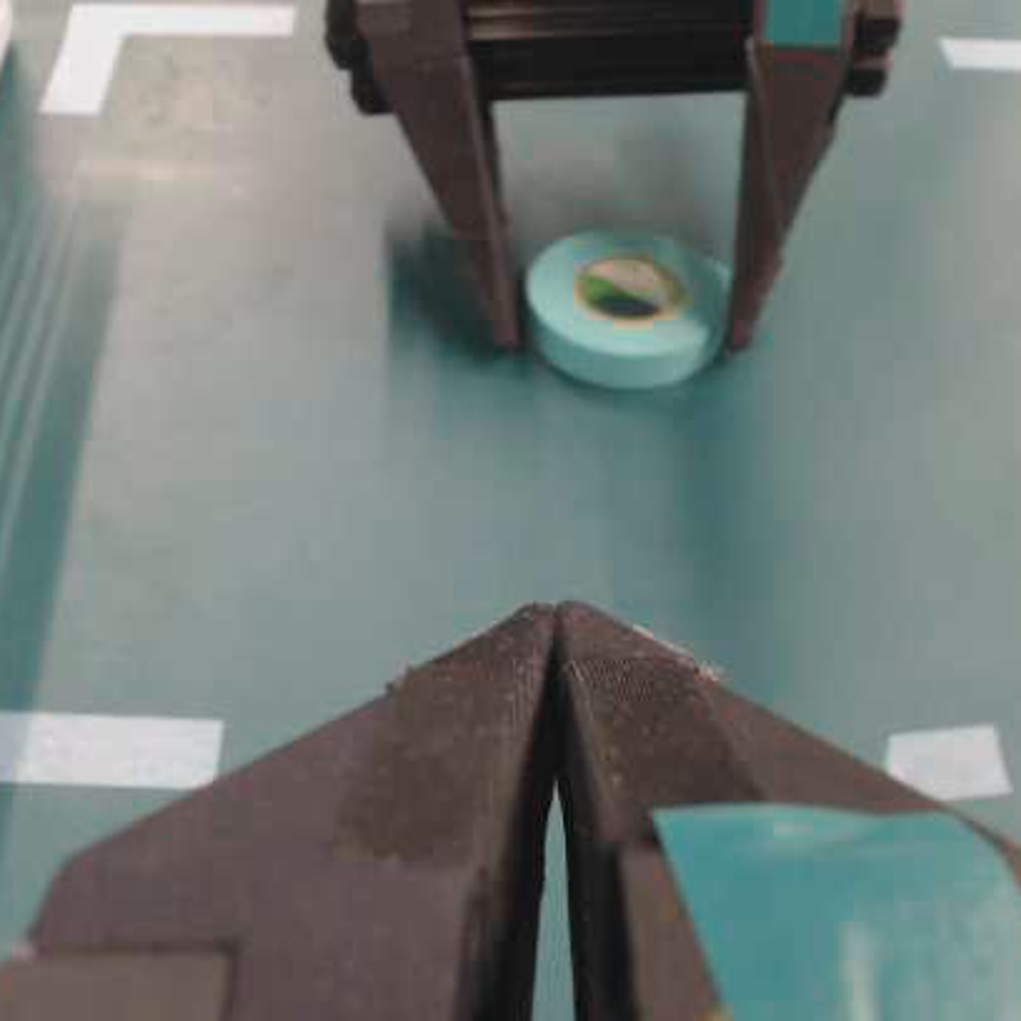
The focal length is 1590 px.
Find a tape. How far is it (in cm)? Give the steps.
Location: (629, 306)
Edges: (530, 304), (722, 317)
Apparent size = √((722 - 530)² + (317 - 304)²) = 192 px
Physical size ≈ 5.0 cm
Depth = focal length × physical size / apparent size = 1590 × 5.0 / 192 = 41.4 cm
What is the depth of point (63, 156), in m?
0.47
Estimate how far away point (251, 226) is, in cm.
44.9
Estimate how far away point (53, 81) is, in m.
0.49
